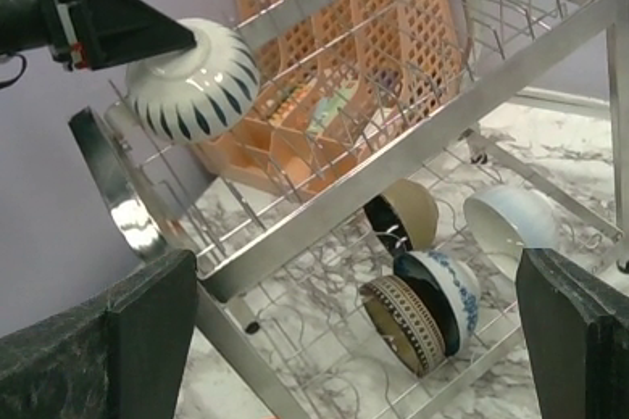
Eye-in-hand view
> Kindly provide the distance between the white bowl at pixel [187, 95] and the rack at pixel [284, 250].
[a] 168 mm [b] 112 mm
[a] 168 mm
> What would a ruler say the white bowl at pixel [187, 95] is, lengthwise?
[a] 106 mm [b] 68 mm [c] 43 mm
[a] 106 mm
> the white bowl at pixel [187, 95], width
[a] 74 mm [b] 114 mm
[a] 74 mm
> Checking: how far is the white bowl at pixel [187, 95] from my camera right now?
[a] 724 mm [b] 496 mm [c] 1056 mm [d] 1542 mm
[b] 496 mm
